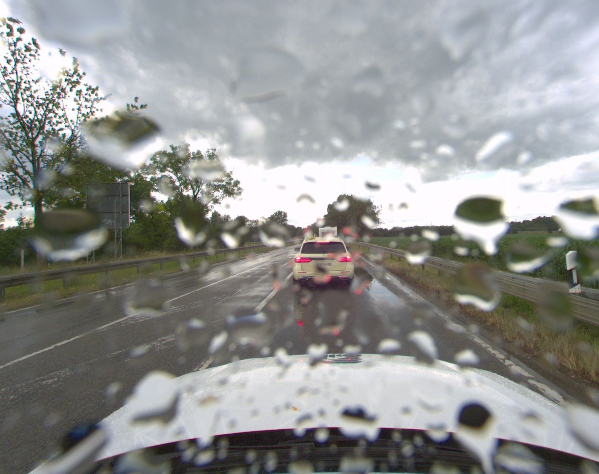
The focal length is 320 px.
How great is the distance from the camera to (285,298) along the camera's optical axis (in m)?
7.91

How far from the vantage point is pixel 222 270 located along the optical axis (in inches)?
627

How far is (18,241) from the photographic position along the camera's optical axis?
30.7 meters

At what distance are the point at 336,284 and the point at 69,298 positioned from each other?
7.62 m

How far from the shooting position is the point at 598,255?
11376 mm

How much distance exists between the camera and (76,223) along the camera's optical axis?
115 ft

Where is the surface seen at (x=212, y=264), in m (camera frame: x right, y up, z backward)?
(-5.40, -1.69, -21.06)

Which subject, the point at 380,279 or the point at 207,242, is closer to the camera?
the point at 380,279

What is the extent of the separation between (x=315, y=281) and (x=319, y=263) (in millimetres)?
533

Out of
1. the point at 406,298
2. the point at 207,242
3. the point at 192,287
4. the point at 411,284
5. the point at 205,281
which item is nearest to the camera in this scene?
the point at 406,298

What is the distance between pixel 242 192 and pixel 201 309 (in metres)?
30.4

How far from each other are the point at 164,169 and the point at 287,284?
23.5m

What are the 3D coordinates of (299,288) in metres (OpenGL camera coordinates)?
(0.04, -1.41, -8.87)

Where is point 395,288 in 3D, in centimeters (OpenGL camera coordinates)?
(267, -141, -862)

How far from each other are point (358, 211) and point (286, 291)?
56.3 m

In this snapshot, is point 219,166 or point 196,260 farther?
point 219,166

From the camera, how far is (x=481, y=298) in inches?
244

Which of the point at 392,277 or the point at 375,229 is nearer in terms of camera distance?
the point at 392,277

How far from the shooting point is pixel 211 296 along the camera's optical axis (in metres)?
8.56

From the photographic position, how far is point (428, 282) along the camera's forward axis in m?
8.57

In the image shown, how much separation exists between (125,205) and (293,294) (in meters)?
15.9

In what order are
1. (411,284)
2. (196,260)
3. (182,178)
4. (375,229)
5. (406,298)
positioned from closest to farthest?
(406,298), (411,284), (196,260), (182,178), (375,229)

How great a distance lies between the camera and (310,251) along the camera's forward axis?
8.91m
